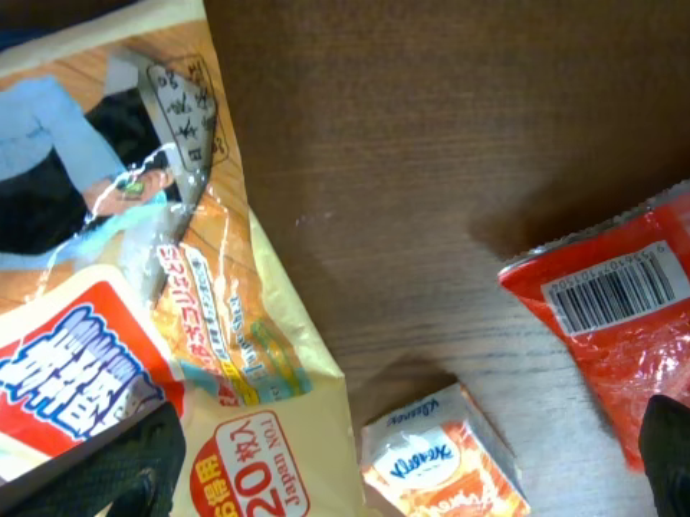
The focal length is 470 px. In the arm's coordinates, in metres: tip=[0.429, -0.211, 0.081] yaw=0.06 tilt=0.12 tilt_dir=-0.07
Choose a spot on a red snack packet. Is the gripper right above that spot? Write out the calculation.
Red snack packet: at (651, 289)
Where the gripper would land: (384, 242)
Offset right in the image ≈ 0.093 m
Offset up in the image ≈ -0.011 m
Image right, in the arm's axes = (cos(yaw), sin(yaw)) = (cos(0.06), sin(0.06)) = (0.998, 0.060)
Image up, in the arm's axes = (-sin(yaw), cos(yaw)) = (-0.060, 0.998)
Move = offset right * image right + offset up * image up = 0.093 * (0.998, 0.060) + (-0.011) * (-0.060, 0.998) = (0.093, -0.005) m
New position = tip + move = (0.429, -0.211) + (0.093, -0.005) = (0.522, -0.216) m
Length of the move = sqrt(0.093^2 + (-0.005)^2) = 0.093 m
Lined up (within 0.02 m)? 0.093 >= 0.02, so no
